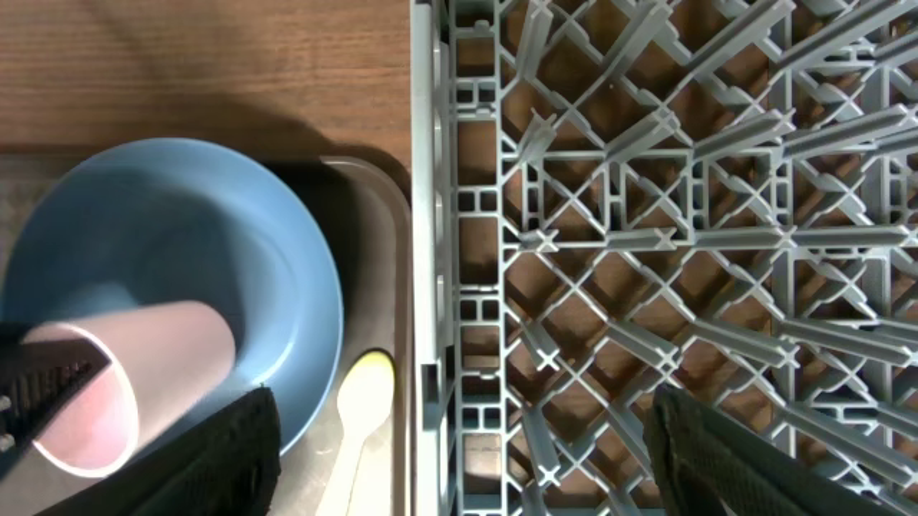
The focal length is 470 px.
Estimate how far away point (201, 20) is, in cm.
30.8
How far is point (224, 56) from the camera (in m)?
0.307
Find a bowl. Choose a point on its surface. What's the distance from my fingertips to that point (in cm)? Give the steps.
Where the fingertips would meet: pixel (453, 426), depth ~ 9.5 cm
Bowl: pixel (169, 222), depth ~ 29.9 cm
Ahead = object depth - fingertip depth = 29.9 - 9.5 = 20.4 cm
Right of the fingertips ~ -18.4 cm
Down from the fingertips ~ -5.6 cm
Distance = sqrt(ahead**2 + right**2 + down**2) = sqrt(20.4**2 + (-18.4)**2 + (-5.6)**2) = 28.0 cm
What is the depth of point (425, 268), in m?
0.202
